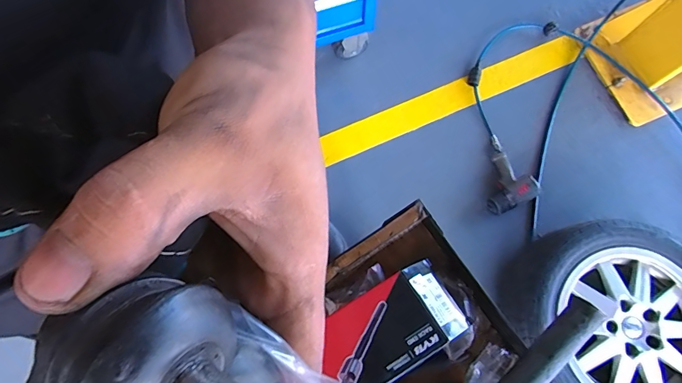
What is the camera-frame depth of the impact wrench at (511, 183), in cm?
127.0
